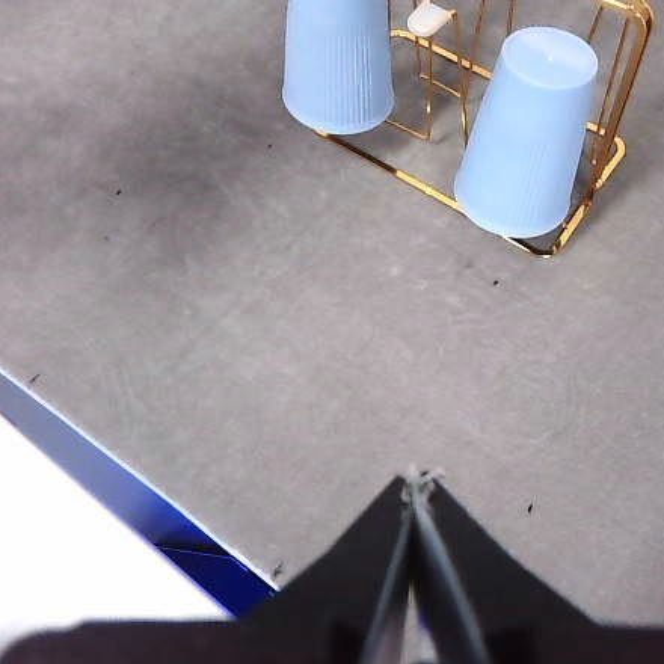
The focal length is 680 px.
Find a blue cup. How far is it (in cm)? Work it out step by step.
Pixel: (521, 159)
Edges: (478, 119), (582, 145)
Size in the image = √((582 - 478)² + (145 - 119)²) = 107 px
Actual size ≈ 6.4 cm
Depth = focal length · actual size / size in the image = 680 · 6.4 / 107 = 40.7 cm
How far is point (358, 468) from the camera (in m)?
0.443
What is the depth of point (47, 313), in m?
0.485
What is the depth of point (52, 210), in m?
0.518
